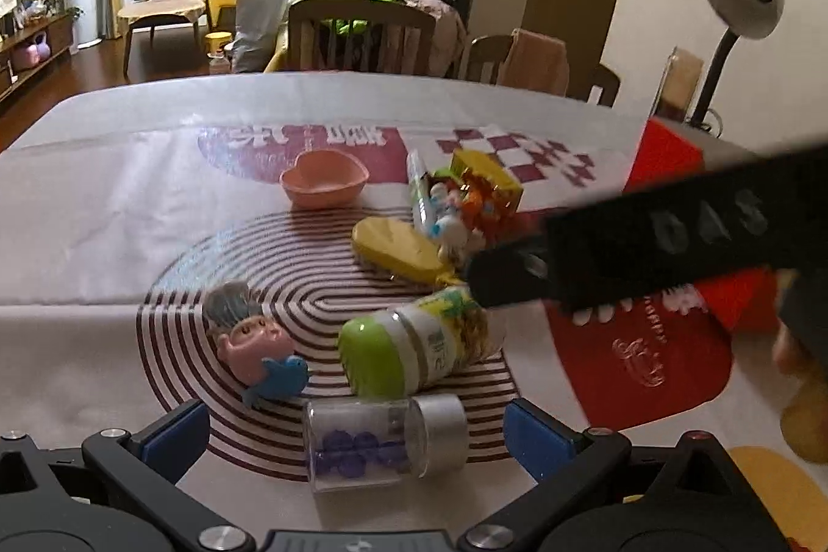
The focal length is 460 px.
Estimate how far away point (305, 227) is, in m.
0.339
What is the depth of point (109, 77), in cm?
274.9
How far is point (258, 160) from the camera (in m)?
0.409
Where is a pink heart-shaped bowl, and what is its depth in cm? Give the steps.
Location: (323, 169)
Edge pixels: (280, 179), (367, 179)
Size in the image = 367 - 280 = 87 px
Actual size ≈ 7.1 cm
Distance = focal length · actual size / size in the image = 460 · 7.1 / 87 = 37.5 cm
